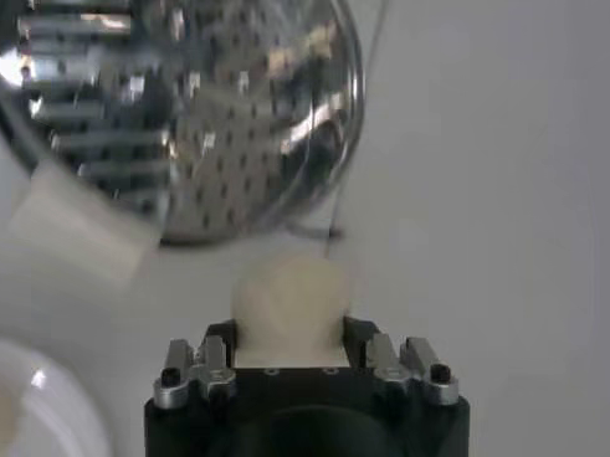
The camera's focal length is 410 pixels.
### Point to the steamer.
(x=170, y=113)

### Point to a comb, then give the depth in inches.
No comb in view

### Locate a plate with one point.
(x=59, y=399)

